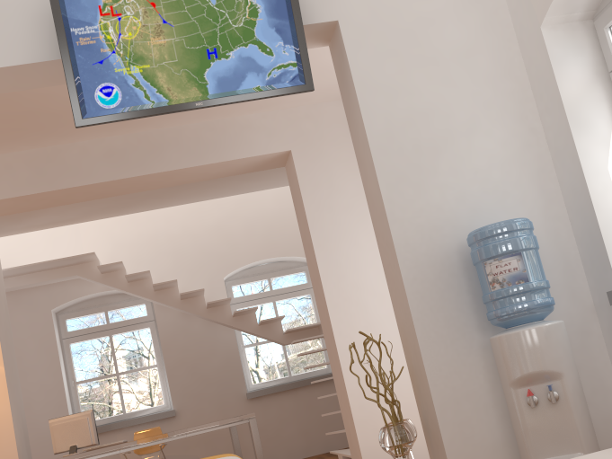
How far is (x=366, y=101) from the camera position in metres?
4.85

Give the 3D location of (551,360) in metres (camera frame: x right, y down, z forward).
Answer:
(1.29, 0.69, 4.15)

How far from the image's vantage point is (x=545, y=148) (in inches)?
194

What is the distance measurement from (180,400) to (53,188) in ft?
14.6

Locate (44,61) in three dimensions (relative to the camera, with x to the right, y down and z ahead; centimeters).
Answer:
(-150, -96, 463)

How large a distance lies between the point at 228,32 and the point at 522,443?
2820 millimetres

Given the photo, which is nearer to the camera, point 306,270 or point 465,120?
point 465,120

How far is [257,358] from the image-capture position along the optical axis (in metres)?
12.8

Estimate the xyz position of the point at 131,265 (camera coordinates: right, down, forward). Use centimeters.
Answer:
(-235, 49, 1080)

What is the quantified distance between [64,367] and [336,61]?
709 centimetres

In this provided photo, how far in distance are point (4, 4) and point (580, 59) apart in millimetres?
3405

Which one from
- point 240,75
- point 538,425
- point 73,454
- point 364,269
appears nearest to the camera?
point 538,425

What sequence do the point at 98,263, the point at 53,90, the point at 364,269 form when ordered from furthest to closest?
the point at 98,263, the point at 364,269, the point at 53,90

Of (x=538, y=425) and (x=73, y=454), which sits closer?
(x=538, y=425)

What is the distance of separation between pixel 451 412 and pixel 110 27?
290cm

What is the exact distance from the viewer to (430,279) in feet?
15.2

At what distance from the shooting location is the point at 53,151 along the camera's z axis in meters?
7.00

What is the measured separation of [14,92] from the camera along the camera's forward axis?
585 centimetres

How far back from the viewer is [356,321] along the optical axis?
7021 millimetres

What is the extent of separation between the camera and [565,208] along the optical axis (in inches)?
192

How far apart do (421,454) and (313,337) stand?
2888 millimetres

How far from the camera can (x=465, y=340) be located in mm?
4586

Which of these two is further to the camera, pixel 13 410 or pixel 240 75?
pixel 13 410
